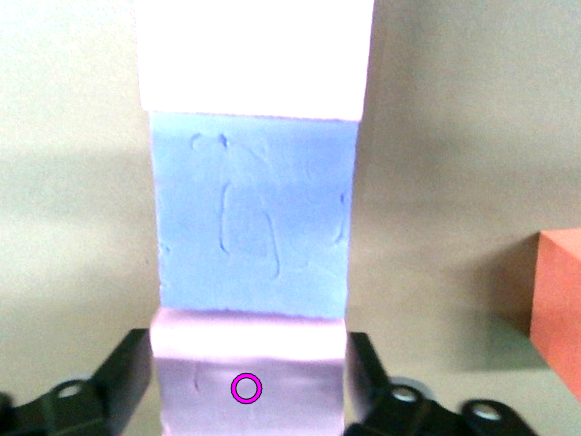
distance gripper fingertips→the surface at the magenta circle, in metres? about 0.034 meters
